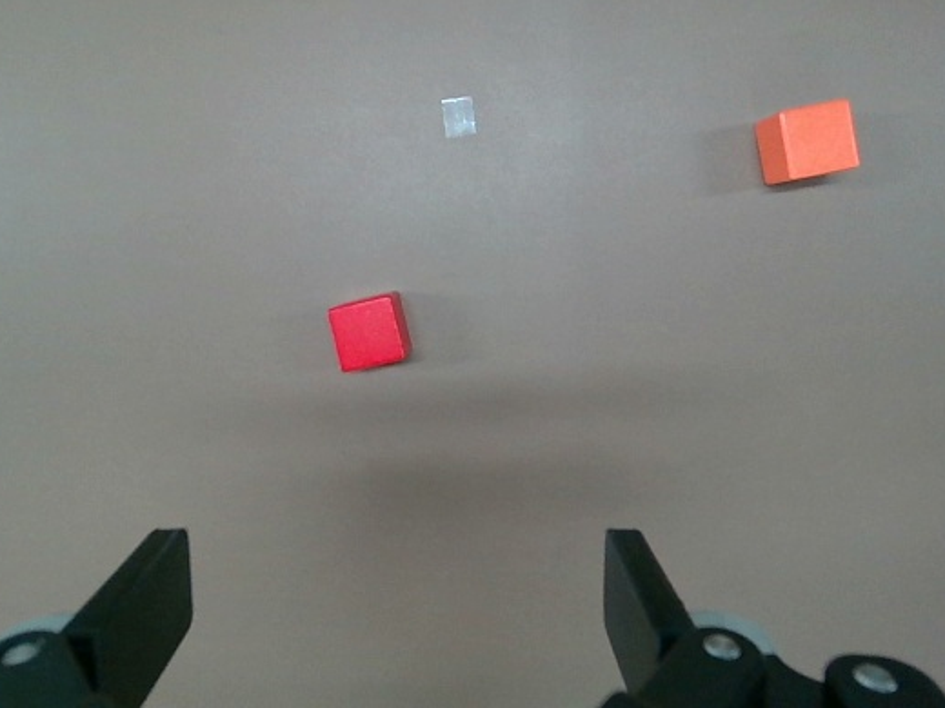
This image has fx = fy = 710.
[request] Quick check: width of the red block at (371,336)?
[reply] Around 5.4 cm, I'd say.
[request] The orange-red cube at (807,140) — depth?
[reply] Estimated at 50.1 cm.
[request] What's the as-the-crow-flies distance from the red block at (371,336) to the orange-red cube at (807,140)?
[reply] That's roughly 34.4 cm.
